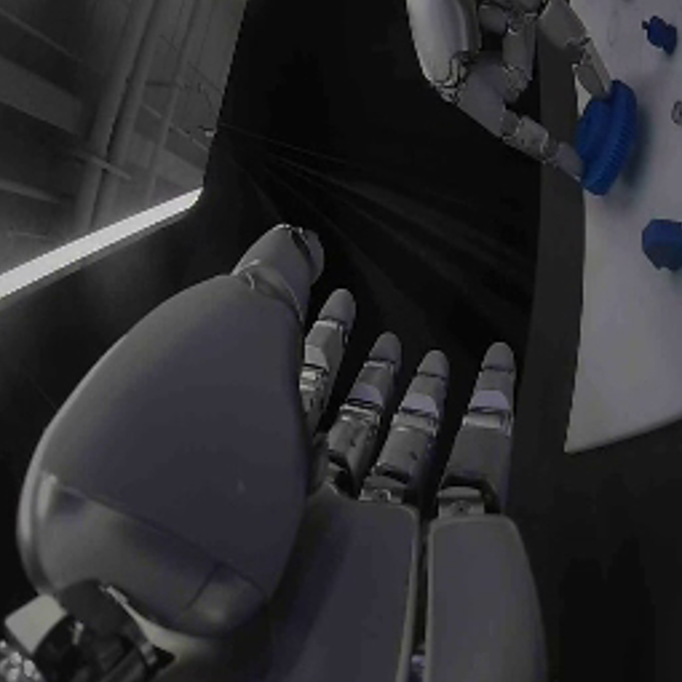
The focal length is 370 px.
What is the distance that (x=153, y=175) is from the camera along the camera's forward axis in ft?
9.615

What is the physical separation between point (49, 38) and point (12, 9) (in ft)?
1.107

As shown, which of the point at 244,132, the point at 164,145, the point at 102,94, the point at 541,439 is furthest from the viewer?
the point at 164,145

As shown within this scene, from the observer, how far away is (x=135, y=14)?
6.338 ft

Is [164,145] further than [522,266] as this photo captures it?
Yes

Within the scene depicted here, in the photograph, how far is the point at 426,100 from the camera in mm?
1167

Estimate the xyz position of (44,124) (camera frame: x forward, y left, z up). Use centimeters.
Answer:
(169.7, 197.4, 114.8)

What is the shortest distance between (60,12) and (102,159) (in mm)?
972

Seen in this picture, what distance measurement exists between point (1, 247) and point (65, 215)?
600 mm

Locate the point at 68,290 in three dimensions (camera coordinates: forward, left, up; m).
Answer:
(0.854, 0.787, 0.094)

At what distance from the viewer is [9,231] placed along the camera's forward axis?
1.743m

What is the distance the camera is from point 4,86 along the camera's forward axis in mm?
1260

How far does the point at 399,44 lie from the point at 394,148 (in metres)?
0.335

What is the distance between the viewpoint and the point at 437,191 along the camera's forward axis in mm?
1165

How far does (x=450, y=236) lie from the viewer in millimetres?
1131

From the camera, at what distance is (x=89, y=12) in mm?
1674

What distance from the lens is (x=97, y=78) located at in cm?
199.3

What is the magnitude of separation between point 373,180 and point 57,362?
3.524 feet

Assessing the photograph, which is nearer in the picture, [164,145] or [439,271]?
[439,271]

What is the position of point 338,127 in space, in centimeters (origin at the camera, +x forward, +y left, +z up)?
(126.8, -1.3, 62.7)

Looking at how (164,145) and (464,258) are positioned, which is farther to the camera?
(164,145)

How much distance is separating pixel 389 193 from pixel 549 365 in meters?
0.985

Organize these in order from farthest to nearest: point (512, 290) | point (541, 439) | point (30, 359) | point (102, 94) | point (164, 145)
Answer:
1. point (164, 145)
2. point (102, 94)
3. point (512, 290)
4. point (30, 359)
5. point (541, 439)
